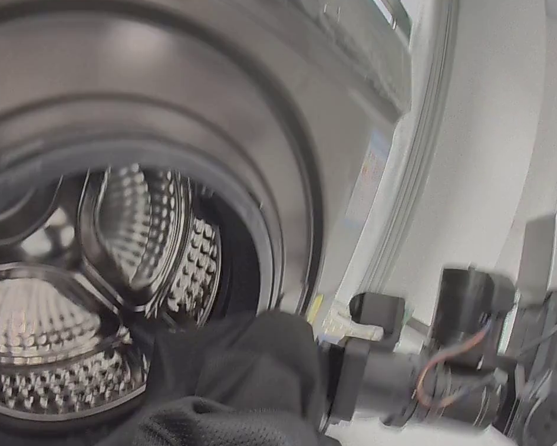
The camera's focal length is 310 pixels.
Operator: Is the spot at (77, 314) less than 200 millimetres from the camera?
1. Yes
2. No
Robot: 2
Operator: What's the depth of the spot at (61, 441) in this frame?
1. 296 millimetres
2. 442 millimetres
3. 199 millimetres
4. 134 millimetres
Robot: 3
Operator: Which one is more distant from the lens: the spot at (359, 192) or the spot at (375, 258)?
1. the spot at (375, 258)
2. the spot at (359, 192)
Robot: 1
Operator: depth from camera for the spot at (122, 249)
1. 223 millimetres
2. 469 millimetres
Robot: 2
